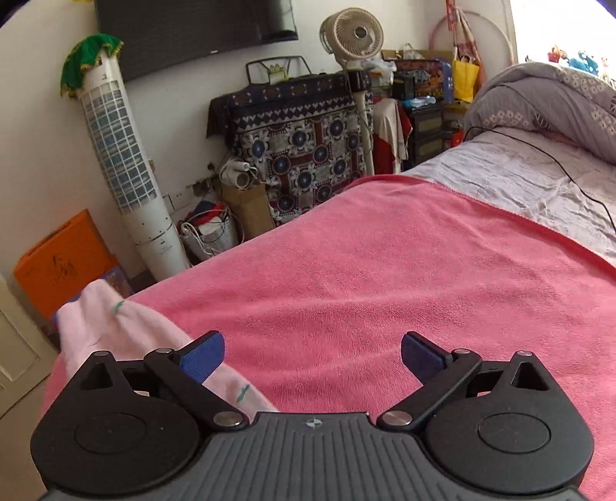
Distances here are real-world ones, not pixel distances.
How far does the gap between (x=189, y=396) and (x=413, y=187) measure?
1.137 feet

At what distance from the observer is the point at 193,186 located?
1230 mm

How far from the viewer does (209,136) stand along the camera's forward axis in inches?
45.98

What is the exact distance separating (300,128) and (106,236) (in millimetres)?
996

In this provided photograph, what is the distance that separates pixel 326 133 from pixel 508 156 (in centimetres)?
93.2

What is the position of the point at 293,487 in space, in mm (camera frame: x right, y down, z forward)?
(-4, 36, 37)

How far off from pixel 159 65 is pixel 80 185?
588mm

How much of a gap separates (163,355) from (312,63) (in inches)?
64.61

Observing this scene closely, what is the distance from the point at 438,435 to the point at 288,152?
1.26 meters

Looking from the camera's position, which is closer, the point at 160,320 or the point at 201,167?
the point at 160,320

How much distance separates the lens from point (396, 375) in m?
0.17

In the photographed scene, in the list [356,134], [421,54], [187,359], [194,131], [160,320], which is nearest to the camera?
[187,359]

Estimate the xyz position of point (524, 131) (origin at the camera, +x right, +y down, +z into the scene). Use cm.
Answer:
(58.4, -37.3, 58.1)

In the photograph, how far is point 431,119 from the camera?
154.1cm

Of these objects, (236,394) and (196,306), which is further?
(196,306)

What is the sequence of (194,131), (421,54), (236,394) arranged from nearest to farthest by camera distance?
(236,394) → (194,131) → (421,54)

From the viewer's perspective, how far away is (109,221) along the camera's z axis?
1023mm

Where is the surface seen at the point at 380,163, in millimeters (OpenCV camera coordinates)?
(367, -568, 1520)

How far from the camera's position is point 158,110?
96.5 centimetres

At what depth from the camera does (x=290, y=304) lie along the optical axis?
21.9 centimetres

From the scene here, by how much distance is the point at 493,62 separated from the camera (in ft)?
4.73

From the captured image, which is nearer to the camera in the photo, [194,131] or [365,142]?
[194,131]

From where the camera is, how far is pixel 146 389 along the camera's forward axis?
2.97 inches
